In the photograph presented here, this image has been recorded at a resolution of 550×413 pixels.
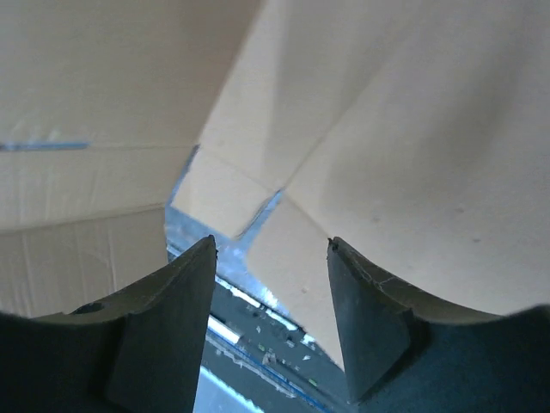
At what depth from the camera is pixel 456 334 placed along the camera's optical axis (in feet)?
0.153

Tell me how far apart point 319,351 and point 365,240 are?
0.102m

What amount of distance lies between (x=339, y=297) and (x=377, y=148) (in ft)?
0.285

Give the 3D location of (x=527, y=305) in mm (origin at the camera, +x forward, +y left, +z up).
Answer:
(167, -127, -49)

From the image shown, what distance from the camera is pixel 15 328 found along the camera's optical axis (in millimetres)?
39

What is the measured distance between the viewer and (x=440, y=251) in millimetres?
180

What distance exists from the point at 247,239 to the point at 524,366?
8.29 inches

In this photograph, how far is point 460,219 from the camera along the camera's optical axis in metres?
0.169

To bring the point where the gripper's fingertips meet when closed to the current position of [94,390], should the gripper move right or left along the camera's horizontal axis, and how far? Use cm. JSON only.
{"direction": "left", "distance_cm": 2.9}

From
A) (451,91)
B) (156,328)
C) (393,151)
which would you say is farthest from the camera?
(393,151)

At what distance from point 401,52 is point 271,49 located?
0.230 ft

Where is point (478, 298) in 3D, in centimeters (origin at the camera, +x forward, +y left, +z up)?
(17.8, -10.9, -4.9)

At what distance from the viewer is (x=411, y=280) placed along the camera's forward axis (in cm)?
19.3

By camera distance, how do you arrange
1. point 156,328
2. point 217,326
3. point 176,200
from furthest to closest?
point 217,326
point 176,200
point 156,328

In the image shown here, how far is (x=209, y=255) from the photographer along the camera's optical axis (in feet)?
0.439

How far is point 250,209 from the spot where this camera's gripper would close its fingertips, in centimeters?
8.6

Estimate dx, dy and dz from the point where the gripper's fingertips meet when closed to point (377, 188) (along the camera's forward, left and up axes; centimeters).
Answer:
(3.5, -5.8, 2.7)

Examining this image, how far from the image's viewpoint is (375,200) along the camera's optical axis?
0.615 feet

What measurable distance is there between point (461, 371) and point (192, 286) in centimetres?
7.9

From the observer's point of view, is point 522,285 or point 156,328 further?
point 522,285

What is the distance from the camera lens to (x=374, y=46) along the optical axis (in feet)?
0.528

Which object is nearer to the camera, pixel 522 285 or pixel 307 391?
pixel 522 285

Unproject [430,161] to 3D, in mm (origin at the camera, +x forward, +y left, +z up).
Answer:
(167, -77, 23)

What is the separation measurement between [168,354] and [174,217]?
0.199 metres

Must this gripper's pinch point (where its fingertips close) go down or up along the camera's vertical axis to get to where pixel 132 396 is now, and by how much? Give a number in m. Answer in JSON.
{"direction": "down", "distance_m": 0.022}

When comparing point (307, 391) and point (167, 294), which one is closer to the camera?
point (167, 294)

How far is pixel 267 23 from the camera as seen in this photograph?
0.182 metres
